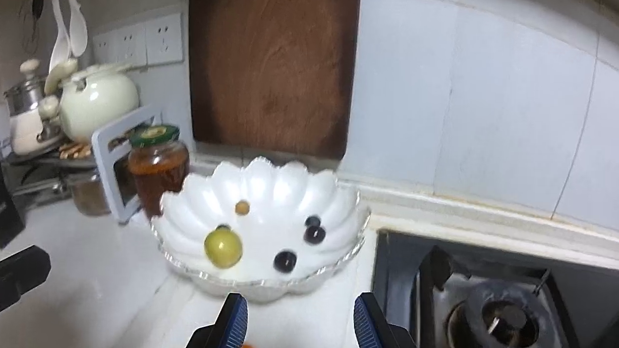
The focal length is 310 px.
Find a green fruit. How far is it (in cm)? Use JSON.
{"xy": [222, 245], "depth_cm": 36.2}
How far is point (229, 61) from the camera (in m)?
0.422
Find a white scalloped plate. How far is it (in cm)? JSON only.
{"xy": [283, 196], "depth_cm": 50.7}
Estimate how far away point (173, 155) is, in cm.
42.8
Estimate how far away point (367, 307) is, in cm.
10.5
